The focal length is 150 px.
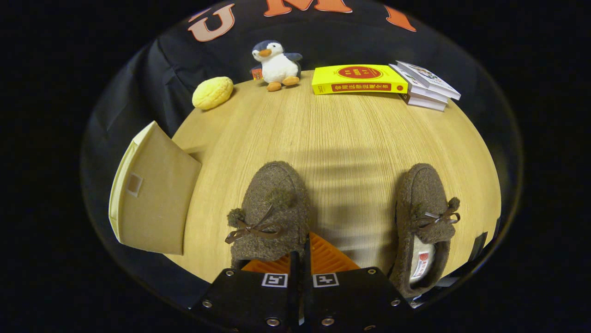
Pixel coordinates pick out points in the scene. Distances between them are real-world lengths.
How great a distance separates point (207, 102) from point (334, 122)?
1.450 feet

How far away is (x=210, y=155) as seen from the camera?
1.058ft

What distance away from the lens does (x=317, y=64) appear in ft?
1.59

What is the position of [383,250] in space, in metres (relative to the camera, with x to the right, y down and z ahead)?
(0.120, 0.129, 0.167)

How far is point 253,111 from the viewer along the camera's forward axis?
383 millimetres

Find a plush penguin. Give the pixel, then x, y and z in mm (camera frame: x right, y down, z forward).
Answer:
(275, 64), at (-75, -375, 344)

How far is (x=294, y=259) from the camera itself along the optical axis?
93 millimetres

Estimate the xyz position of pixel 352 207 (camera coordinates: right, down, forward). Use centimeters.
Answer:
(7.7, 5.9, 21.1)

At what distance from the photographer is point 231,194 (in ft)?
0.85

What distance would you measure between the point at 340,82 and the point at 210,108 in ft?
1.57

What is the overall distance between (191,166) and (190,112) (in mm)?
871

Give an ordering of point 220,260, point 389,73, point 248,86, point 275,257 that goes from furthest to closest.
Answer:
point 248,86 > point 389,73 > point 220,260 > point 275,257

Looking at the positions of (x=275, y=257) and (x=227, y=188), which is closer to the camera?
(x=275, y=257)

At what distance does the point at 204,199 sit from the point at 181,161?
10.4cm

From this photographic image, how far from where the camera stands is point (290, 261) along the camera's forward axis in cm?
9.2

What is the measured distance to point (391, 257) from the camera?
0.519 feet

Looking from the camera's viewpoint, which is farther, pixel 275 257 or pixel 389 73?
pixel 389 73

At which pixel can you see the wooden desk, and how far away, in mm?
(342, 134), 283 mm

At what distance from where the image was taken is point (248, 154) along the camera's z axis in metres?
0.30

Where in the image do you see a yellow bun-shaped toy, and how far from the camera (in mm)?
(213, 92), 386 mm
